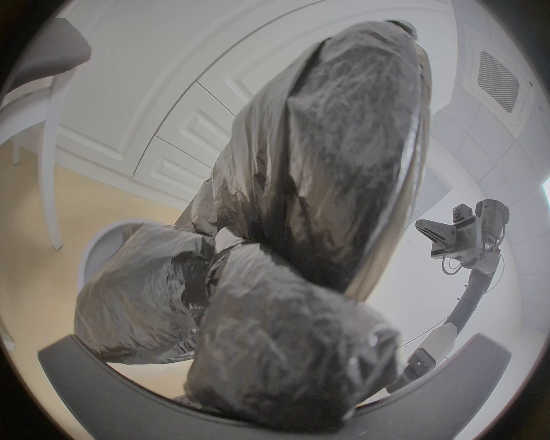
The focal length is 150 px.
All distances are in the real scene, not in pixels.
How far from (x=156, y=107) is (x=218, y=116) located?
16.9 cm

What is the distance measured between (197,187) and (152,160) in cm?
19.4

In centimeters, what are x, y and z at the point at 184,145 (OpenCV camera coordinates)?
(-26.7, -22.6, 37.3)

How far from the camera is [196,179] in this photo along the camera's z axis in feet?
1.628

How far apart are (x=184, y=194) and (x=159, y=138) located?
0.803 ft

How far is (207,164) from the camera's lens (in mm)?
466

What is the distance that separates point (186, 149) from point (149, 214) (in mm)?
281

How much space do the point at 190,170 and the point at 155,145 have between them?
14.3 cm

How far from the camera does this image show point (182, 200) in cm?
54.8

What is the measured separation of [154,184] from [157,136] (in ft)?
0.620

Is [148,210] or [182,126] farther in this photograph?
[148,210]

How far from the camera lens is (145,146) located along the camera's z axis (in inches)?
12.40

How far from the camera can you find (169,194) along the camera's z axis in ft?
1.627

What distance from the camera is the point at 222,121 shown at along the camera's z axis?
0.364 metres

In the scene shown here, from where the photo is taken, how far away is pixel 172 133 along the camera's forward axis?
0.328 metres

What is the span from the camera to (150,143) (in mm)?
319

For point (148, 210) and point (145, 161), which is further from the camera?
point (148, 210)

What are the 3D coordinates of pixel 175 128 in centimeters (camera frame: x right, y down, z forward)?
(-27.2, -25.4, 32.0)

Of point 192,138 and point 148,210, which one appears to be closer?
point 192,138

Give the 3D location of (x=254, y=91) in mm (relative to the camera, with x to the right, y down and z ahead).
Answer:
(-53, -351, 322)

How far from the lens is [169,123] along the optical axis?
0.302 meters
